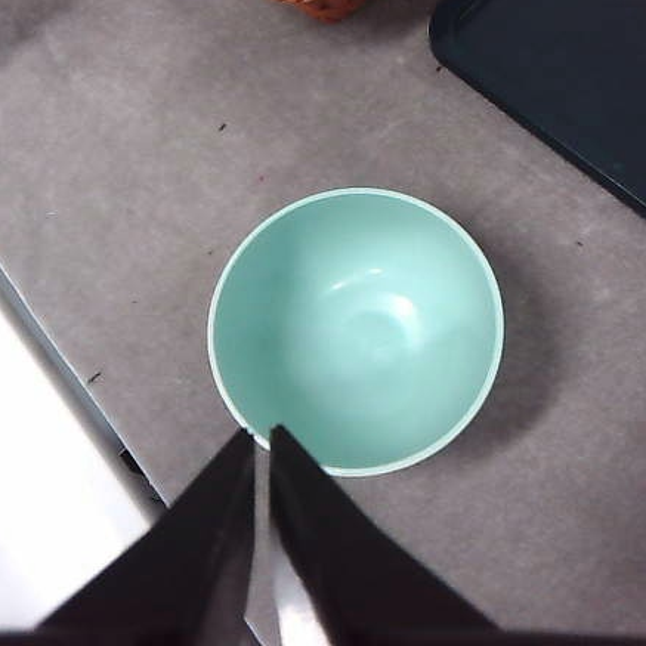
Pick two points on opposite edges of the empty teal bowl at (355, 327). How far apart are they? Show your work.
True size ~ 12.4 cm
Opposite edges: (222, 274), (491, 385)
Size in the image = sqrt((491 - 222)**2 + (385 - 274)**2) = 291 px
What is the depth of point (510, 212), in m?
0.32
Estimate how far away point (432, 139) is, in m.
0.34
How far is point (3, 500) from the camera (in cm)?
34.8
